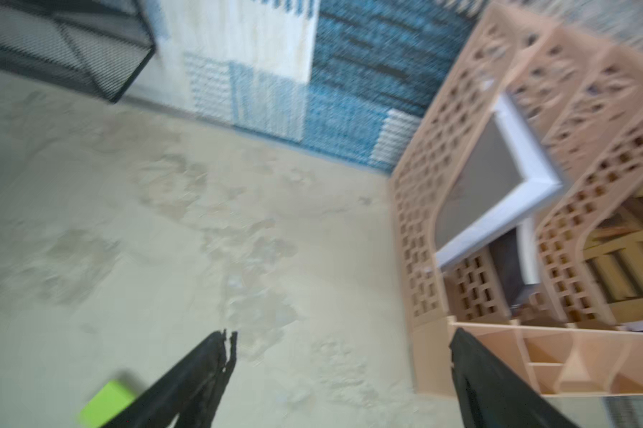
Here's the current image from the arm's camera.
Prompt: How much do the fingers need to go left or right to get in line with the lime-green block at x=113, y=398 (centimeters)? Use signs: + is right.
Response: -21.6

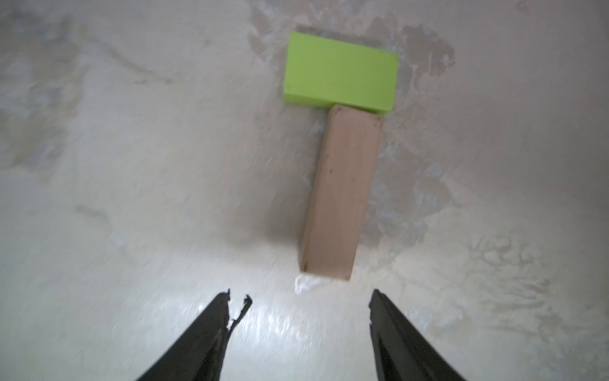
Prompt: How much do the fingers need to go left or right to get in line with the lime-green block at x=335, y=72 (centimeters)? Count right as positive.
Response: 1.7

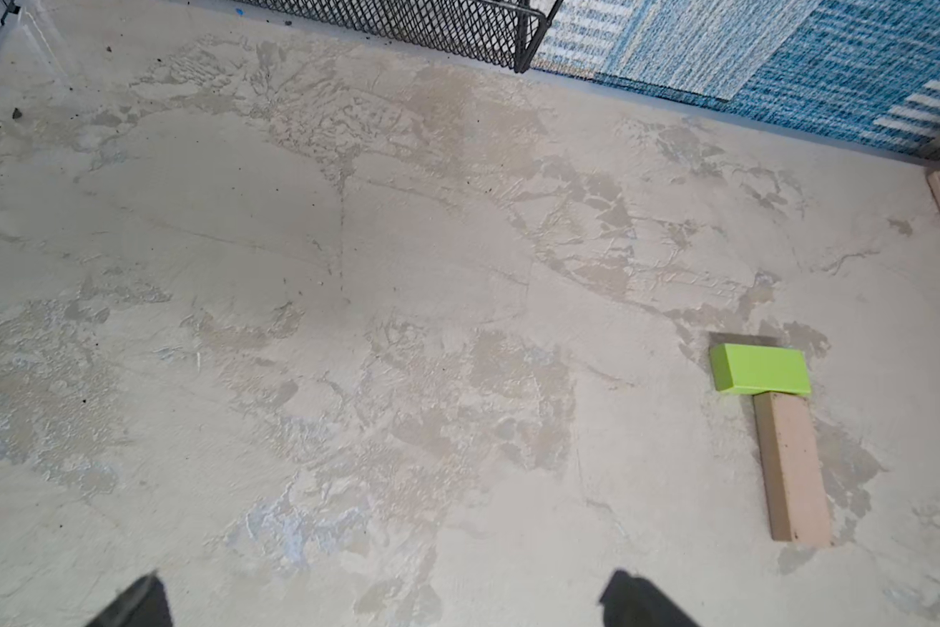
Prompt: How much do the fingers need to go left or right to get in line with the tan block at x=800, y=509 (centimeters)? Use signs: + is right.
Response: 24.9

